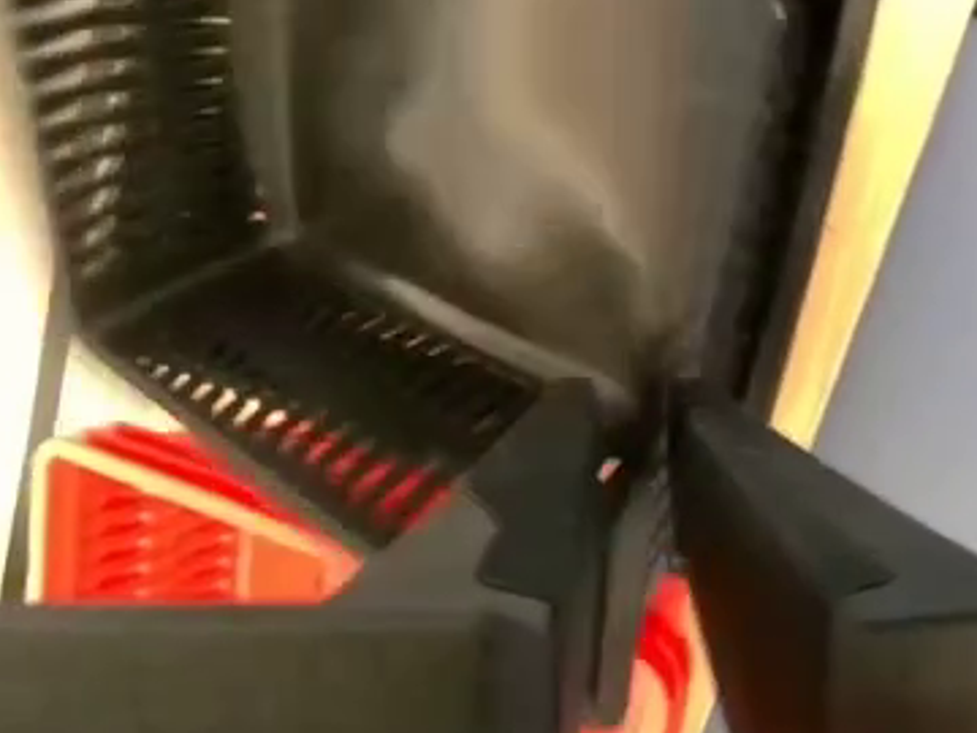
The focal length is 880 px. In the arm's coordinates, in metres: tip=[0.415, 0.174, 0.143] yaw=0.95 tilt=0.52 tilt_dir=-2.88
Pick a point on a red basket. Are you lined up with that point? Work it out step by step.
Red basket: pixel (158, 530)
Going straight down, the gripper lands at: (794, 336)
Gap right in the image: about -0.149 m
Gap up in the image: about -0.050 m
Image right, in the arm's axes = (cos(yaw), sin(yaw)) = (cos(0.95), sin(0.95)) = (0.582, 0.813)
Image up, in the arm's axes = (-sin(yaw), cos(yaw)) = (-0.813, 0.582)
Move = gap right * image right + gap up * image up = -0.149 * (0.582, 0.813) + (-0.050) * (-0.813, 0.582) = (-0.046, -0.150) m
New position = tip + move = (0.415, 0.174) + (-0.046, -0.150) = (0.369, 0.024) m
Distance to move = sqrt((-0.046)^2 + (-0.150)^2) = 0.157 m
Lined up (within 0.02 m)? 0.157 >= 0.02, so no
